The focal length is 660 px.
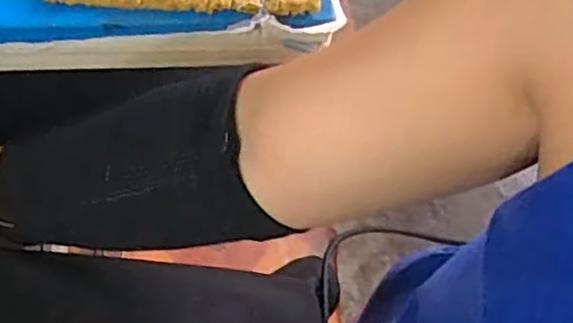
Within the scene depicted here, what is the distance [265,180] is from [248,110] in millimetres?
38

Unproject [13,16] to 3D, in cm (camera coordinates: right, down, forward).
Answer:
(-17.9, -9.5, 40.6)

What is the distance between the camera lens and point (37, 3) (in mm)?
413

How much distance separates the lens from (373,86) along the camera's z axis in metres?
0.294

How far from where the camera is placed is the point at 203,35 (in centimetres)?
44.4

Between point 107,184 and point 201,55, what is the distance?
0.124 m

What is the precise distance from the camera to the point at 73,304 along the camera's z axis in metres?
0.489

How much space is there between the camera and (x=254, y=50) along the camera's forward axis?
0.471 metres

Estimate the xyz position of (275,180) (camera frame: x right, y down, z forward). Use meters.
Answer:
(-0.007, 0.009, 0.338)

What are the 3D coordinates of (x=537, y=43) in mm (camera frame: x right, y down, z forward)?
(84, -41, 245)

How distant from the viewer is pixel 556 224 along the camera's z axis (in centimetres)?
26.2

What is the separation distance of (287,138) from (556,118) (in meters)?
0.120

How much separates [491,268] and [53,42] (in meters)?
0.293

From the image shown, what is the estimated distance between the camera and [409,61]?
0.921ft

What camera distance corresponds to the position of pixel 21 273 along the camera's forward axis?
0.477m

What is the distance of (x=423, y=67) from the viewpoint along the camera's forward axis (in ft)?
0.911
